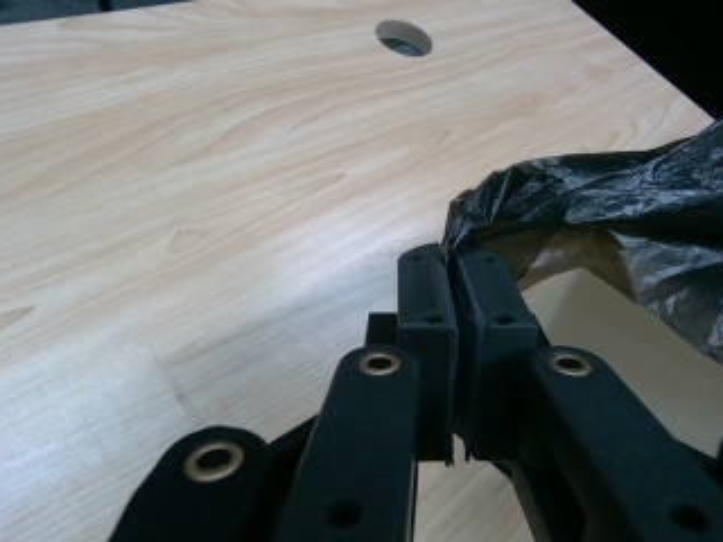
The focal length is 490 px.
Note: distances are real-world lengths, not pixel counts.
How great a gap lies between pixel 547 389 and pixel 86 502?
0.195 metres

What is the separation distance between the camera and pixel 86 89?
12.02 inches

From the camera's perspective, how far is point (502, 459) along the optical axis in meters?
0.083

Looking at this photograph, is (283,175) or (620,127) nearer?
(283,175)

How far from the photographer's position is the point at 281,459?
0.210 feet

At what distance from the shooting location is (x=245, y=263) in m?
0.263

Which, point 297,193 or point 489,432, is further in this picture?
point 297,193

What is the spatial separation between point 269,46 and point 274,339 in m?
0.234

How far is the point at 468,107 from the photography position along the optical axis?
1.242ft

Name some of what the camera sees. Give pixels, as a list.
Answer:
- film (715, 204)

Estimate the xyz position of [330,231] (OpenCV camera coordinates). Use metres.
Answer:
(-0.017, -0.023, 0.286)

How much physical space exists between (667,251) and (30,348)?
0.244 m

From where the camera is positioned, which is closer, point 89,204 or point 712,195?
point 712,195

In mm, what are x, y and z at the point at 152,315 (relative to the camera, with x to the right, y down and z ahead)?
(-98, 21, 238)

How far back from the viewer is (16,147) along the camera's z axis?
0.894 ft

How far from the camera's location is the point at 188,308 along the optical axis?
0.244 m

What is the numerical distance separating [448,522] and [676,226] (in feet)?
0.530

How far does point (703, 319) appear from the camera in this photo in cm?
11.9
